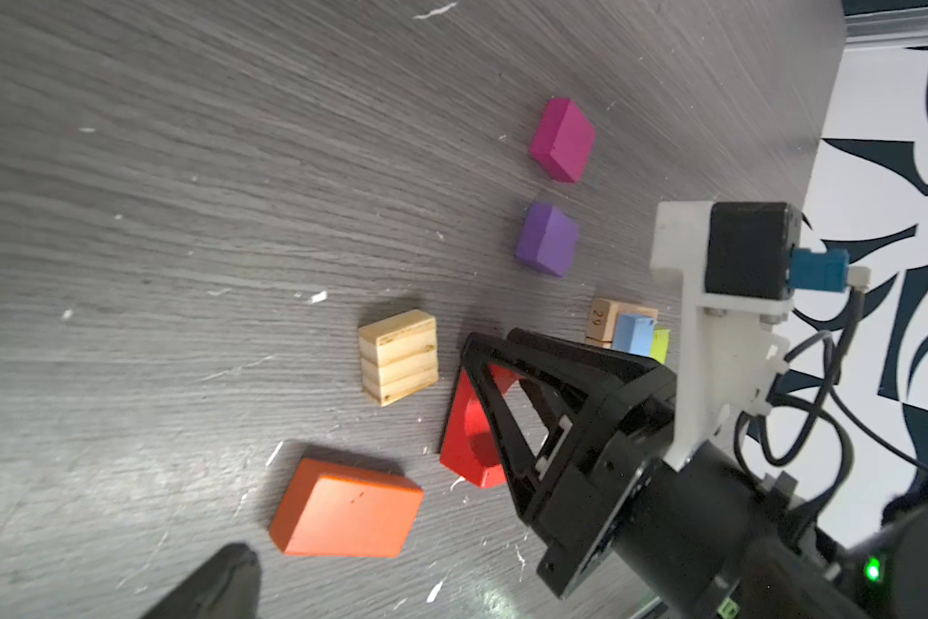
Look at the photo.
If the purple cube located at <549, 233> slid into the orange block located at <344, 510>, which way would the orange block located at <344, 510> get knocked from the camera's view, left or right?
Left.

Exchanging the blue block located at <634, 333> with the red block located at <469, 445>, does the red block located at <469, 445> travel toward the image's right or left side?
Right.

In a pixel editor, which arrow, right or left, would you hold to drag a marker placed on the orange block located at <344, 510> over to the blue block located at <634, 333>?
Right.

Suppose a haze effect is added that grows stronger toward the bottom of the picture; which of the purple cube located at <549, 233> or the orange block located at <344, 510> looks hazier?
The orange block.

